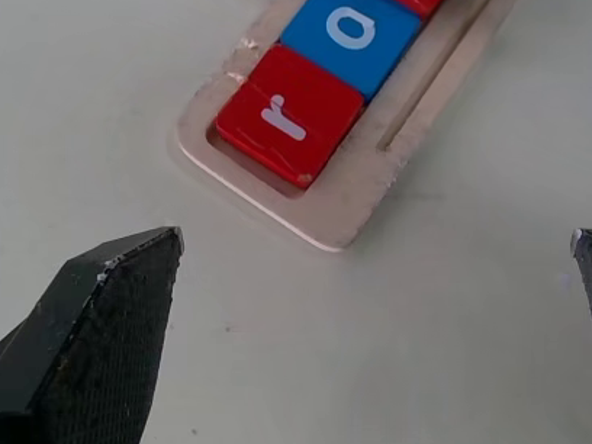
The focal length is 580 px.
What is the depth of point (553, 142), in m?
0.172
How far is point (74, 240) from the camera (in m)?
0.151
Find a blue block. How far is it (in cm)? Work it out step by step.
Pixel: (350, 29)
Edge pixels: (308, 1), (398, 62)
Span in the image = sqrt((398 - 308)^2 + (62 - 1)^2) = 109 px
Actual span: about 3.1 cm
Distance from the camera = focal length * actual span / span in the image = 580 * 3.1 / 109 = 16.5 cm
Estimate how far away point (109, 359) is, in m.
0.071
